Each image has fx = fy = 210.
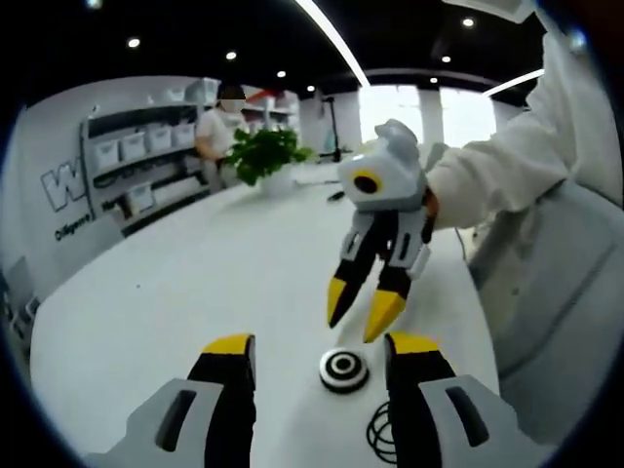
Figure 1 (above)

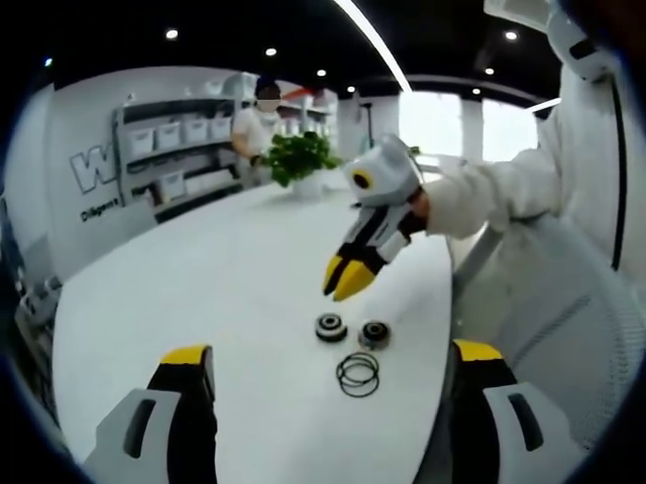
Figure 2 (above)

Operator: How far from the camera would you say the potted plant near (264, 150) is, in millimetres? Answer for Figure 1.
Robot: 705 mm.
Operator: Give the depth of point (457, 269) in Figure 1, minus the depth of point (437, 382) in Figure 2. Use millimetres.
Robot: 84 mm.
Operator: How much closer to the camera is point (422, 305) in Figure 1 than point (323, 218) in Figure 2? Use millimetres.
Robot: 472 mm.
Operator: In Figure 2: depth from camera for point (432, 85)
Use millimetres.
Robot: 3580 mm.
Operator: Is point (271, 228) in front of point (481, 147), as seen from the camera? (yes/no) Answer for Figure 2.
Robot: Yes.
